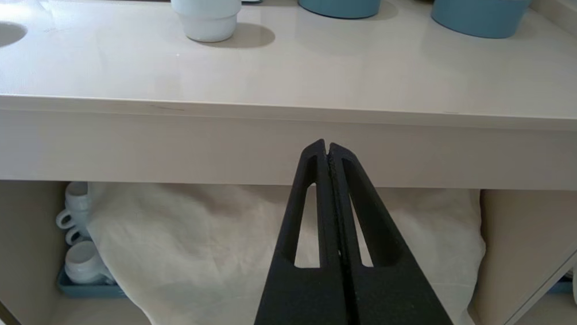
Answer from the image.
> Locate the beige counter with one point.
(294, 73)
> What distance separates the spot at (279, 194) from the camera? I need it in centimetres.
61.5
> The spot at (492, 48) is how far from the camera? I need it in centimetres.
46.4
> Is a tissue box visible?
No
